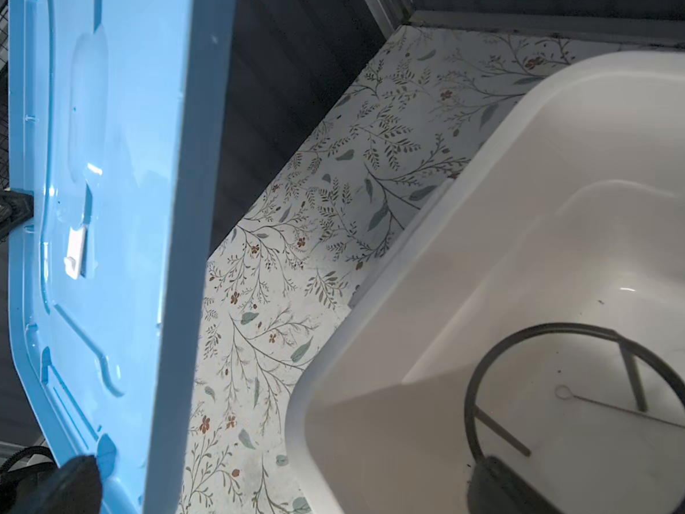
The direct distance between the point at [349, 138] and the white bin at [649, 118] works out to 40.8 cm.
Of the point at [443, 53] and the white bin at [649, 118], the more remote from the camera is the point at [443, 53].
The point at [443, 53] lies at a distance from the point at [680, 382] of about 47.2 cm.
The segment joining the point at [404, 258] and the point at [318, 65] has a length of 54.2 cm.
